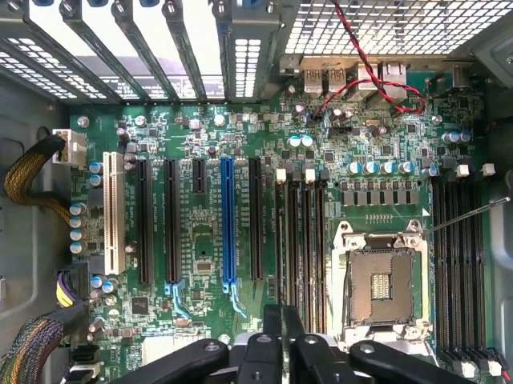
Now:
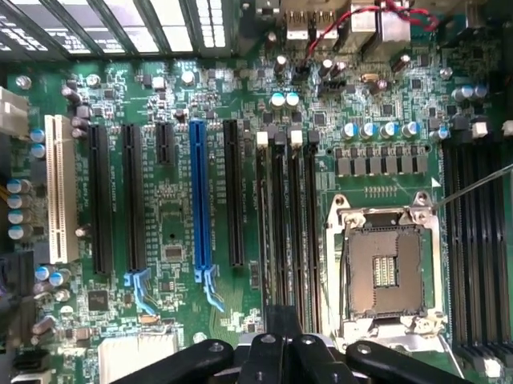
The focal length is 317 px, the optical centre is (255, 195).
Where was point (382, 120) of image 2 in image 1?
[382, 158]
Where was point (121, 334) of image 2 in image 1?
[158, 334]
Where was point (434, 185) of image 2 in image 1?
[424, 214]
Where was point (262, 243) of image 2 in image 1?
[279, 261]
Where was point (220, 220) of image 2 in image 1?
[244, 240]
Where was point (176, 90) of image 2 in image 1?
[209, 130]
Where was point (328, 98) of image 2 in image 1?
[336, 139]
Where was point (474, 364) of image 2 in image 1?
[453, 366]
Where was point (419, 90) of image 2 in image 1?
[414, 133]
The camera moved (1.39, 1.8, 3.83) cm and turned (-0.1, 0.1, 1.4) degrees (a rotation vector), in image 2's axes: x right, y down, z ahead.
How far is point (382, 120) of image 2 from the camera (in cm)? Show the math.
In image 1: (382, 158)
Lens distortion: small
Without the rotation = (382, 158) rotated by (0.1, -0.1, -1.4) degrees = (380, 154)
Shift in y = 154 - 120 = 34 px
Pixels from centre = 154 - 195 = -41 px
Depth = (focal length * move down - pixels from centre * move ahead) / shift = (317 * 1.8 - (-41) * 3.83) / 34 = (570.6 - (-157.03)) / 34 = 727.63 / 34 = 21.4 cm
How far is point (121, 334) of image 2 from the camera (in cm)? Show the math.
In image 1: (158, 334)
Lens distortion: small
Without the rotation = (158, 334) rotated by (0.1, -0.1, -1.4) degrees = (161, 336)
Shift in x = 161 - 121 = 40 px
Pixels from centre = 161 - 255 = -94 px
Depth = (focal length * move right - pixels from centre * move ahead) / shift = (317 * 1.39 - (-94) * 3.83) / 40 = (440.63 - (-360.02)) / 40 = 800.65 / 40 = 20.0 cm
